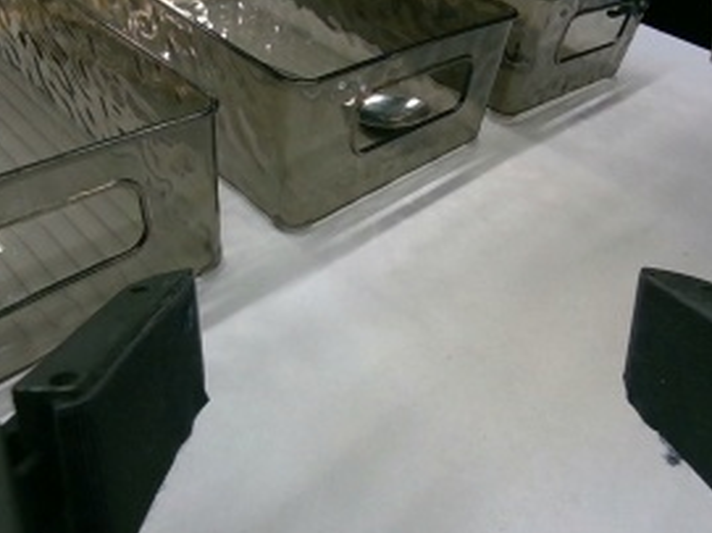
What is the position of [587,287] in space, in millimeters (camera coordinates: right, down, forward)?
(107, 10, 261)

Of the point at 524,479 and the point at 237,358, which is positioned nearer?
the point at 524,479

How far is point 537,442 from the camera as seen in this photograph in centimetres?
20.1

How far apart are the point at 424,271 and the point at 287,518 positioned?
0.123 meters

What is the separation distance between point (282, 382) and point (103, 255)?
0.082 m

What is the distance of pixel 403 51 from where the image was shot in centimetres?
24.1

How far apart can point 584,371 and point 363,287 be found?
0.096m

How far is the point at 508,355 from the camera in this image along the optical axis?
22.8 centimetres

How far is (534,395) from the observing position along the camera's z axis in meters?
0.216

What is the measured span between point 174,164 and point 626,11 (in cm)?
33.2

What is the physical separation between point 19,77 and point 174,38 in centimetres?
13.4

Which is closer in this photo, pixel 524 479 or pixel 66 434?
pixel 66 434

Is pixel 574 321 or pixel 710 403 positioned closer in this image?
pixel 710 403

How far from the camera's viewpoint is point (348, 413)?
0.202 metres

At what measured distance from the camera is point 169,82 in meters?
0.212

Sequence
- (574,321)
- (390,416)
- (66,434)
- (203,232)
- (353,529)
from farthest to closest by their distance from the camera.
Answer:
(574,321) → (203,232) → (390,416) → (353,529) → (66,434)

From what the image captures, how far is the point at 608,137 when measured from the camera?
364mm

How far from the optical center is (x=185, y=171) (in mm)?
201

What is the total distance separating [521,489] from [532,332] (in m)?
0.071

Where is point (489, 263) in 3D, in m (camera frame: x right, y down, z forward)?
(0.063, -0.001, 0.266)

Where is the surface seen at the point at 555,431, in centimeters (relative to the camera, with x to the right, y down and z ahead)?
(7.3, 6.0, 20.6)

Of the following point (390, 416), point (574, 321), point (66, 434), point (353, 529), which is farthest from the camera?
point (574, 321)

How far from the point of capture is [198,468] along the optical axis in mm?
182
